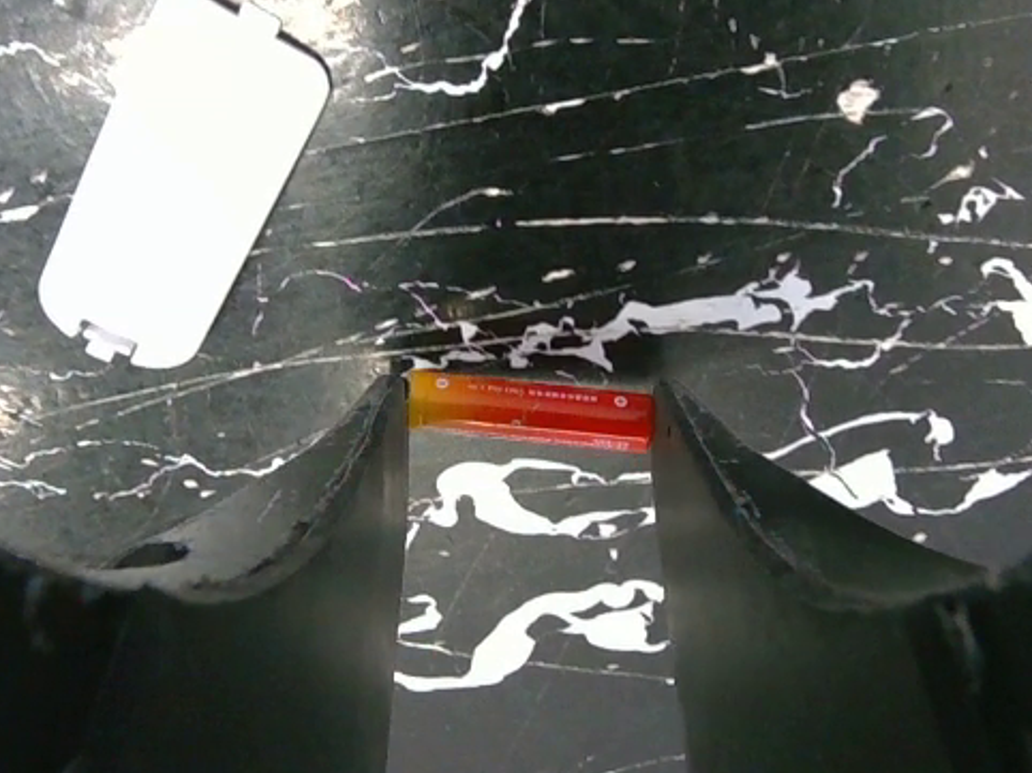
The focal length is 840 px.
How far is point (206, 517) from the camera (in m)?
0.087
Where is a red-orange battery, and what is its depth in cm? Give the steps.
Position in the image: (542, 412)
Endpoints: (527, 440), (533, 382)
Apparent span = sqrt((533 - 527)**2 + (440 - 382)**2) = 58 px
Actual span ~ 1.0 cm
Depth = focal length * actual span / apparent span = 840 * 1.0 / 58 = 14.5 cm
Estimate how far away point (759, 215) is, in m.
0.144
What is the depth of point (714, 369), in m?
0.158
